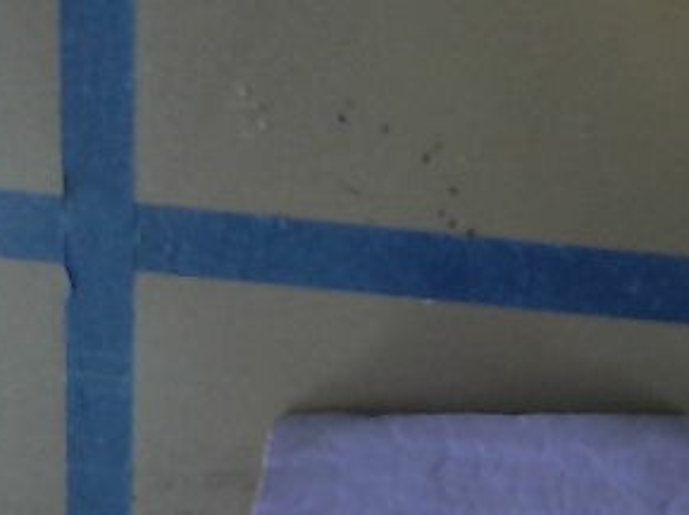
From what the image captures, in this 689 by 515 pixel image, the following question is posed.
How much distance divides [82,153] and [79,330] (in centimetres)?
2.6

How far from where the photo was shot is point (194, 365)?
164 mm

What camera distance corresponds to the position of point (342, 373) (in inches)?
6.41

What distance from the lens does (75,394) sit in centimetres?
16.7

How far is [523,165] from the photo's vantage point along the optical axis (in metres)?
0.152

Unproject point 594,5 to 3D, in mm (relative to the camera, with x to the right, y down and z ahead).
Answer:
(33, -33, 146)

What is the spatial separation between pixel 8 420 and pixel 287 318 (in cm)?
4.6

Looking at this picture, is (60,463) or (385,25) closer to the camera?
(385,25)

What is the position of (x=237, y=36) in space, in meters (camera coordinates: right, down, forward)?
(-0.014, -0.029, 0.151)

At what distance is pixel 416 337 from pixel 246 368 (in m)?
0.026

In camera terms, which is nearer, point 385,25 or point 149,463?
point 385,25

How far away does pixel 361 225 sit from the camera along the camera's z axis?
156 mm

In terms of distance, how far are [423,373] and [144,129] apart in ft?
0.172

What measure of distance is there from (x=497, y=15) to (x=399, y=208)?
0.095 ft

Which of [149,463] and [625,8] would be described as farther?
[149,463]

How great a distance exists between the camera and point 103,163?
6.17 inches

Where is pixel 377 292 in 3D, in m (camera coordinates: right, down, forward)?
(0.005, 0.005, 0.159)

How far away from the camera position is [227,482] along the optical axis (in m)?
0.169

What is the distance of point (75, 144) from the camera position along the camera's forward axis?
0.156 metres

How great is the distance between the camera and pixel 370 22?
0.149m
